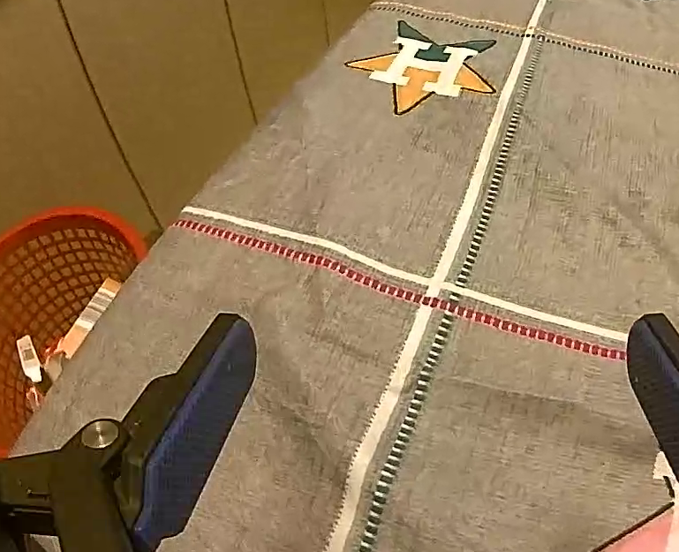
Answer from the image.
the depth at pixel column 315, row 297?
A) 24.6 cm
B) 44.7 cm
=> A
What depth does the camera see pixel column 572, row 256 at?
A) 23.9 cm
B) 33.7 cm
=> A
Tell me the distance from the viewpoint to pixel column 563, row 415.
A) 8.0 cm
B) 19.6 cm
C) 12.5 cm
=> B
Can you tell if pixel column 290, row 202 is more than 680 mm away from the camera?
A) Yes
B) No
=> B
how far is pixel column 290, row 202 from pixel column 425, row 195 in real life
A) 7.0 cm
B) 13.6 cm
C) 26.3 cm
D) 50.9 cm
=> A
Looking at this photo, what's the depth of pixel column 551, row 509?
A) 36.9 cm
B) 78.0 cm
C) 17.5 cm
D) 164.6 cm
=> C
